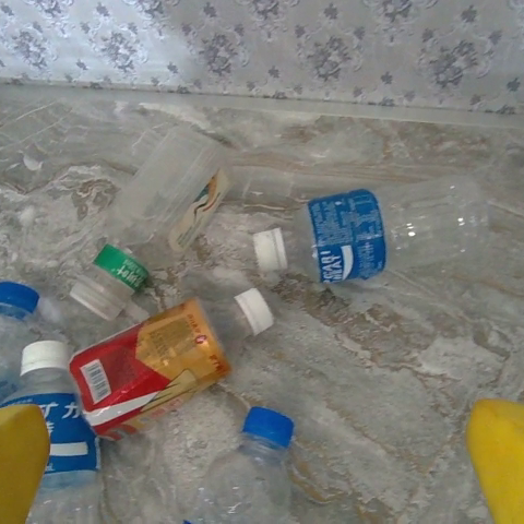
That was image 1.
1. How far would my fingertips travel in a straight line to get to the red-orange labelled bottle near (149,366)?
17.9 centimetres
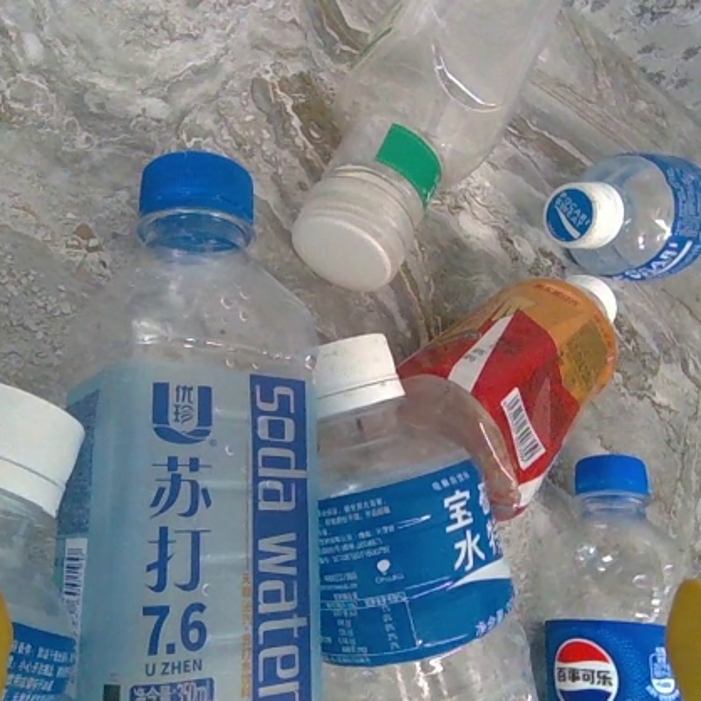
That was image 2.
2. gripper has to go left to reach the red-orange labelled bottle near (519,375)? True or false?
false
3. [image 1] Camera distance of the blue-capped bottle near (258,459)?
24.4 centimetres
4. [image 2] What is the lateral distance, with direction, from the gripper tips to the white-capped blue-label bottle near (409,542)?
2.0 centimetres right
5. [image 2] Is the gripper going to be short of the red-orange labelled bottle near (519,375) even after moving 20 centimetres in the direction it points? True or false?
false
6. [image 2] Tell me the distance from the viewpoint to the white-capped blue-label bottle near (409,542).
17.1 centimetres
